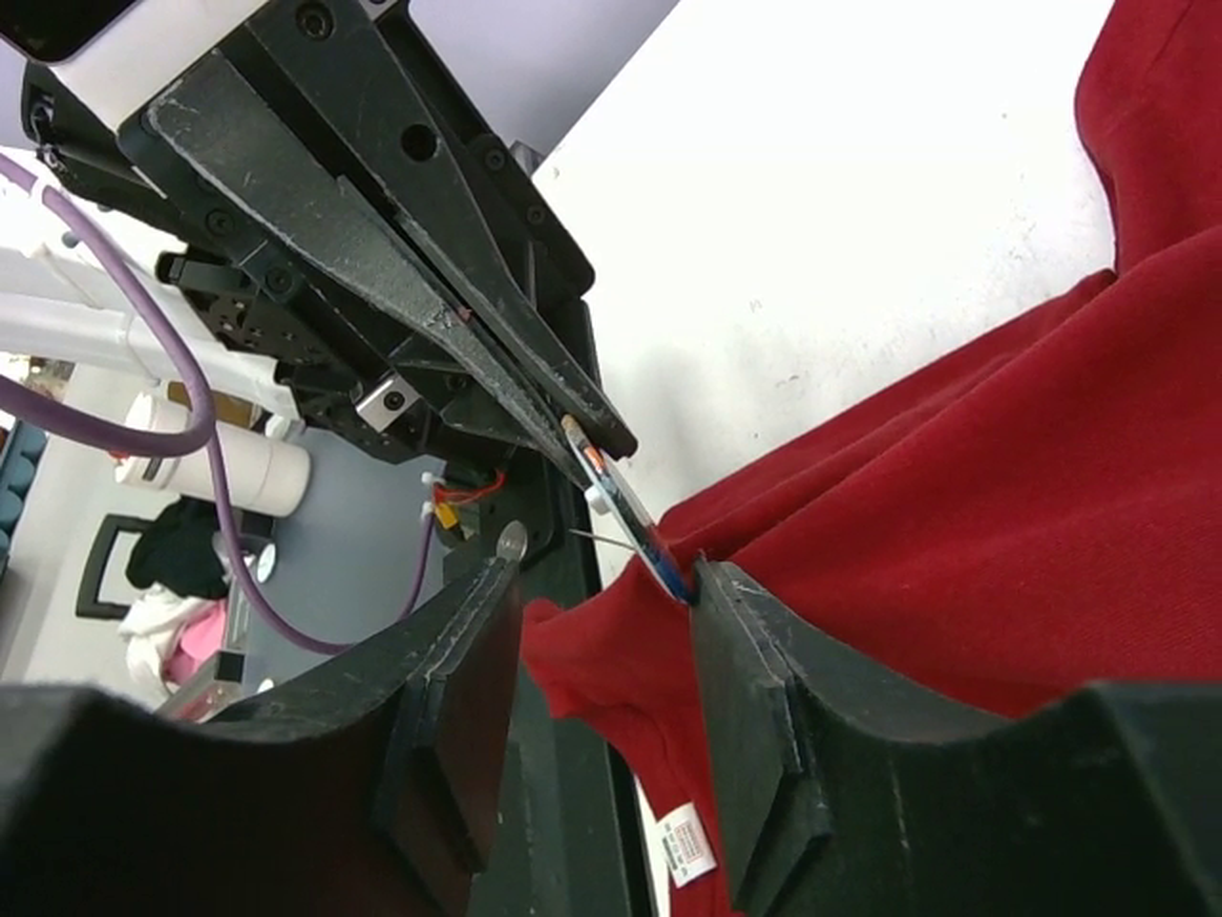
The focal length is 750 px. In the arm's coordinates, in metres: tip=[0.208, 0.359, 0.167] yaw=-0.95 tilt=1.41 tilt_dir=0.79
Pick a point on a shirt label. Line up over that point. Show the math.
Shirt label: at (684, 845)
Going straight down, the gripper lands at: (634, 564)
Offset right in the picture ≈ -0.117 m (measured parallel to the ground, though from here the point appears right of the landing spot)
Offset up in the picture ≈ -0.055 m
Picture right, in the arm's axes = (cos(yaw), sin(yaw)) = (cos(-0.95), sin(-0.95)) = (0.582, -0.813)
Picture up, in the arm's axes = (-sin(yaw), cos(yaw)) = (0.813, 0.582)
Move = offset right × picture right + offset up × picture up = -0.117 × (0.582, -0.813) + (-0.055) × (0.813, 0.582) = (-0.113, 0.063) m
New position = tip + move = (0.208, 0.359) + (-0.113, 0.063) = (0.095, 0.422) m
Distance to move = √((-0.113)² + 0.063²) = 0.129 m
Lined up to begin with (within 0.02 m)? 0.129 ≥ 0.02, so no
